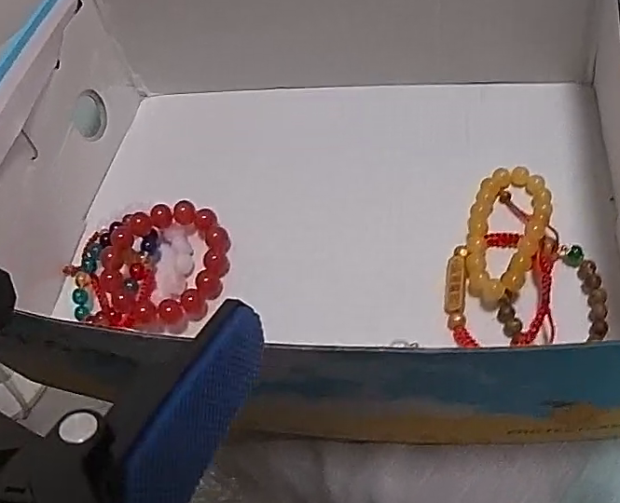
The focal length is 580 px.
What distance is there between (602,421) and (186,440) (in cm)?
16.3

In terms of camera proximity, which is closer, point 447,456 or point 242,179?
point 447,456

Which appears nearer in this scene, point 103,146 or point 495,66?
point 495,66

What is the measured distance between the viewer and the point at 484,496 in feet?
0.73

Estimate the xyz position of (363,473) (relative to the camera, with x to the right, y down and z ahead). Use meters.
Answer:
(0.018, 0.100, 0.246)

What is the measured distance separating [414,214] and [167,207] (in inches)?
5.58

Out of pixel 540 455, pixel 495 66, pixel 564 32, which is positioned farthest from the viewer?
pixel 495 66

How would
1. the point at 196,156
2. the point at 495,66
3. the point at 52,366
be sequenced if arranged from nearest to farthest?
the point at 52,366 → the point at 495,66 → the point at 196,156

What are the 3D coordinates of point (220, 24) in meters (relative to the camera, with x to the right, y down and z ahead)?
(-0.064, -0.141, 0.350)

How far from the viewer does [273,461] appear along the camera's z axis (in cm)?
27.3

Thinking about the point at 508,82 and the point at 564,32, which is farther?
the point at 508,82

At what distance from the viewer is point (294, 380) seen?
184mm

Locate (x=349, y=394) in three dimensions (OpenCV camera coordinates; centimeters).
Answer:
(1.1, 4.7, 18.7)

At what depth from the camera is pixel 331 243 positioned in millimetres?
307

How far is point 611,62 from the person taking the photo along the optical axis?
256mm

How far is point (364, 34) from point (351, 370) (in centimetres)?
23.6

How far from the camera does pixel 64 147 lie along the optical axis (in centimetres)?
34.7

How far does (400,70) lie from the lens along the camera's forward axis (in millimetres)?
348

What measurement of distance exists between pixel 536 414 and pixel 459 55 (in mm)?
230

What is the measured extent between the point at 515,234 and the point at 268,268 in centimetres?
13.1

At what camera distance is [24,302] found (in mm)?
315

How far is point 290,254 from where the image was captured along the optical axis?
0.31m

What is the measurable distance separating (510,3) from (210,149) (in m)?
0.21
